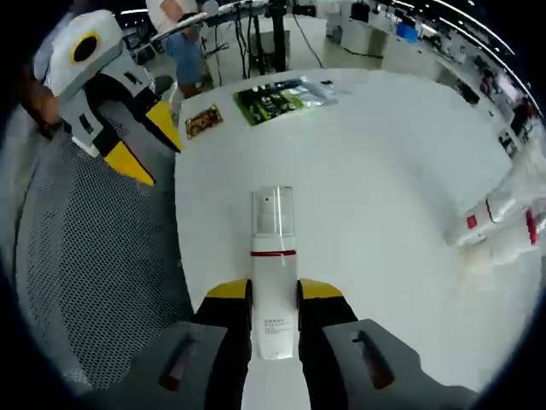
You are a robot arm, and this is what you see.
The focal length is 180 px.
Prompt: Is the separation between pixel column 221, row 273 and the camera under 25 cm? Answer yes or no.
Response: Yes

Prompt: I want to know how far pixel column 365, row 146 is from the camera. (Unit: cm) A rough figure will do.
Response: 22

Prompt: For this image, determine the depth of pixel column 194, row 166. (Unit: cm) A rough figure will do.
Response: 22

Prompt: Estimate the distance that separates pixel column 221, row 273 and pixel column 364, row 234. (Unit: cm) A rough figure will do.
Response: 15

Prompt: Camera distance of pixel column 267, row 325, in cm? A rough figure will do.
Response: 9

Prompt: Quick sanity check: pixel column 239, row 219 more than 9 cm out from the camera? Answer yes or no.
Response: Yes

